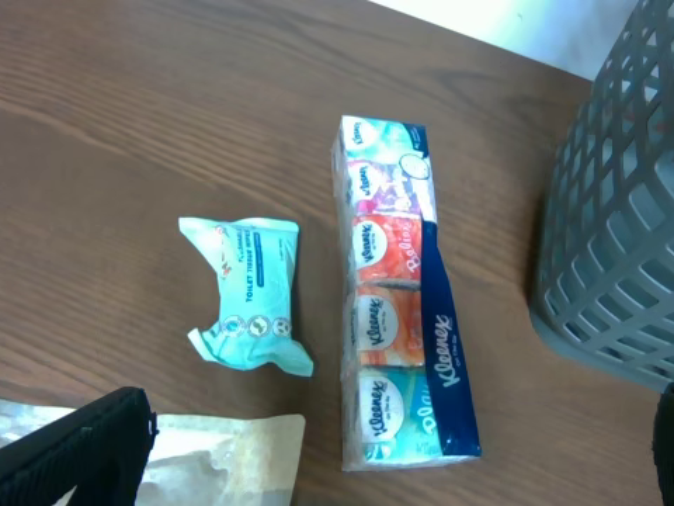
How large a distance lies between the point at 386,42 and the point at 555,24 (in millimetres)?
200

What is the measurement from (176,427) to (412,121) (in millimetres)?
349

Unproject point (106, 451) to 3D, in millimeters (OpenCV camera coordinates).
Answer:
(-43, 37, 87)

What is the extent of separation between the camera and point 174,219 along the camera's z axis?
36.9cm

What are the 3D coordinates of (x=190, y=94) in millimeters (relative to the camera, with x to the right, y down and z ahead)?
(-139, -151, 444)

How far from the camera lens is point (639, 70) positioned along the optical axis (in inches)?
9.86

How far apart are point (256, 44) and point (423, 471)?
1.459 ft

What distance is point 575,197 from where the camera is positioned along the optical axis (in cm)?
29.9

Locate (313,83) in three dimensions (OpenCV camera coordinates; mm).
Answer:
(-23, -176, 475)

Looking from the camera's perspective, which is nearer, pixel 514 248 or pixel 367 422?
pixel 367 422

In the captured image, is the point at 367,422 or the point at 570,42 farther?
the point at 570,42

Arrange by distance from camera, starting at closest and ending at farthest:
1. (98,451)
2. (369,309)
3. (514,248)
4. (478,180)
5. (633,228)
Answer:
(98,451)
(633,228)
(369,309)
(514,248)
(478,180)

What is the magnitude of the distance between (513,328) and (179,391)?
0.249 metres

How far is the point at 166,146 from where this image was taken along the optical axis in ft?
1.335

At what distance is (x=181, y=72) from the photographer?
45.9 cm

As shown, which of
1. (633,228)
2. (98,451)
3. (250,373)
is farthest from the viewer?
(250,373)

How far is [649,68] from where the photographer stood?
9.35 inches

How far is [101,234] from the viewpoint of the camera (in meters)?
0.356

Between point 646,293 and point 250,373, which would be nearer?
point 646,293

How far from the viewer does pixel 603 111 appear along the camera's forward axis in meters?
0.292

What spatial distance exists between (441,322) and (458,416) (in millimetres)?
57

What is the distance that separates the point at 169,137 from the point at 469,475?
363mm

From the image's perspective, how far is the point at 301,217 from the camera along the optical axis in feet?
1.263
